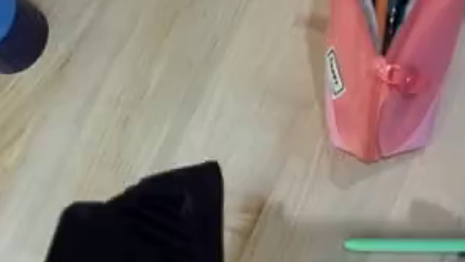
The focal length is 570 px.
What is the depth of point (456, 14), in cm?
41.3
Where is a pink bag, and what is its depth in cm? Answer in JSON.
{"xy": [383, 86], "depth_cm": 38.0}
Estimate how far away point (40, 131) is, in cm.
53.4
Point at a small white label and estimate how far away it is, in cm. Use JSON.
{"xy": [338, 89], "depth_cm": 43.1}
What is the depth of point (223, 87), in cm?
50.4
